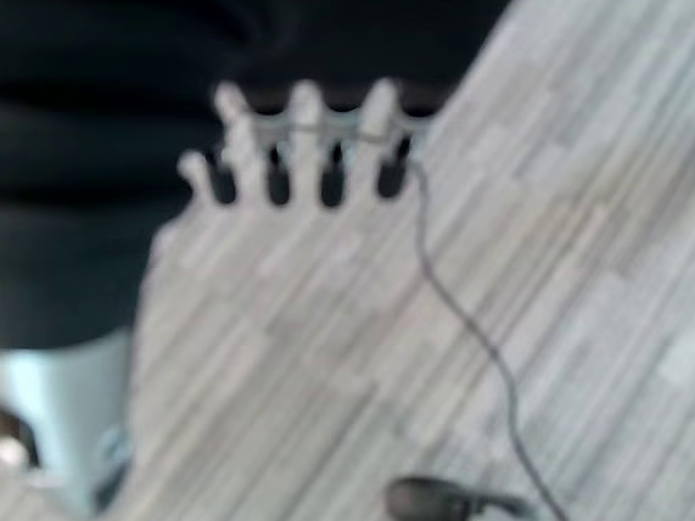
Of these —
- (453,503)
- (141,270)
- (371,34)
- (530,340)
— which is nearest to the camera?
(371,34)

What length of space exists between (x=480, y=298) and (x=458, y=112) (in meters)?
0.339

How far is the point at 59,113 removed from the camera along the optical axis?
0.266ft

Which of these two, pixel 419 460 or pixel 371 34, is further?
pixel 419 460

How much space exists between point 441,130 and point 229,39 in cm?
67.0

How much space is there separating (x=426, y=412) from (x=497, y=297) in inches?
8.04

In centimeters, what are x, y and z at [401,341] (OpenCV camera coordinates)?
(8.3, 12.7, 60.8)

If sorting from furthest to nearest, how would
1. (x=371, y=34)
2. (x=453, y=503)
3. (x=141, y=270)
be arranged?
1. (x=453, y=503)
2. (x=141, y=270)
3. (x=371, y=34)

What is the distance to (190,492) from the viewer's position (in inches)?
22.69

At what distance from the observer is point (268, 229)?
696 millimetres

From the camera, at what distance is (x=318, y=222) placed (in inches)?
27.00

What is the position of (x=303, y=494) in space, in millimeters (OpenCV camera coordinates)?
(-65, 345, 558)

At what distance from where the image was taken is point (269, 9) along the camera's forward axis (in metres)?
0.084

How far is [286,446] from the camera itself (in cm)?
57.9

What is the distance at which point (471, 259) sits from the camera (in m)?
0.634

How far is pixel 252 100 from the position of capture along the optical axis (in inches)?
4.04

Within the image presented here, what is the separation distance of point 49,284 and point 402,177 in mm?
121

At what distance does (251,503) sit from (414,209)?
53.0cm

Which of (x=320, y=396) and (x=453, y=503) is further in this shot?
(x=320, y=396)

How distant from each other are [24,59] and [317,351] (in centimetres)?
57.5

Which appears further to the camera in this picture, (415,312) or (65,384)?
(415,312)

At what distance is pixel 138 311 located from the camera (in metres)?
0.139

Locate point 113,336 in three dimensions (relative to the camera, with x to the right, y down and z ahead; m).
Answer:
(-0.085, 0.028, 0.133)
